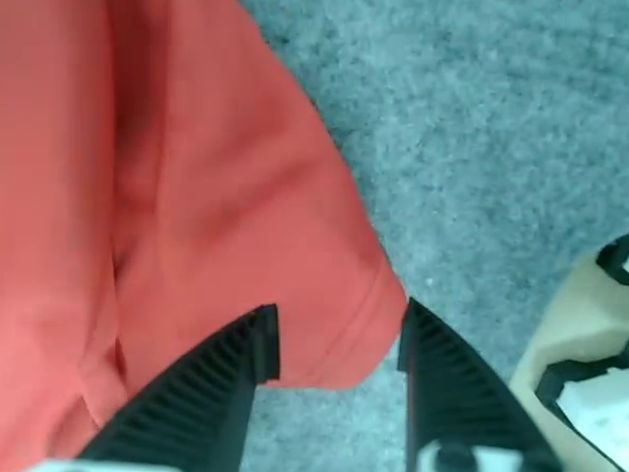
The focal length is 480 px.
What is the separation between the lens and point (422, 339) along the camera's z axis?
113 millimetres

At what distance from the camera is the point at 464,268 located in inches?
6.34

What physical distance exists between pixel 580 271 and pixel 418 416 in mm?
108

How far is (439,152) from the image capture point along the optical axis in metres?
0.147

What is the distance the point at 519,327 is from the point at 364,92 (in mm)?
97

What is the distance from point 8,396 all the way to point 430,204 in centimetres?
16.1

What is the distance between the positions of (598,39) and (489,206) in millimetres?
55

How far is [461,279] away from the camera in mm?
163

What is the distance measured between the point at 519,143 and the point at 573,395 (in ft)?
0.311

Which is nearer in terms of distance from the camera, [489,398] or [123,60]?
[489,398]

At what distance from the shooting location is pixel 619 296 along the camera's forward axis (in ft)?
0.567

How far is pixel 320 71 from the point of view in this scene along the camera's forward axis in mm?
140

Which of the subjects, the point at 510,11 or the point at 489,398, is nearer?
the point at 489,398

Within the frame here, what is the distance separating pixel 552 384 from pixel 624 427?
25 millimetres

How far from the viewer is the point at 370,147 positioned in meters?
0.147

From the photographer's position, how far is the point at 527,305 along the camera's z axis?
0.544ft

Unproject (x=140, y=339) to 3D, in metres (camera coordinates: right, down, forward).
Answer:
(-0.056, 0.034, 0.156)

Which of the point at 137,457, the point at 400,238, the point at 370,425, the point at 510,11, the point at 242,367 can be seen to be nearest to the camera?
the point at 137,457

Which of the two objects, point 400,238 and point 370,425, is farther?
point 370,425

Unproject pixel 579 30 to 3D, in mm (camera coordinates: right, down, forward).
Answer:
(74, -57, 136)

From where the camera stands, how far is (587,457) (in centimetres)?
19.5

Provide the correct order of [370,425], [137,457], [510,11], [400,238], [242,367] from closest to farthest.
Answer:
[137,457] < [242,367] < [510,11] < [400,238] < [370,425]

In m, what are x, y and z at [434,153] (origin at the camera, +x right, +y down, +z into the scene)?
(0.036, -0.025, 0.147)
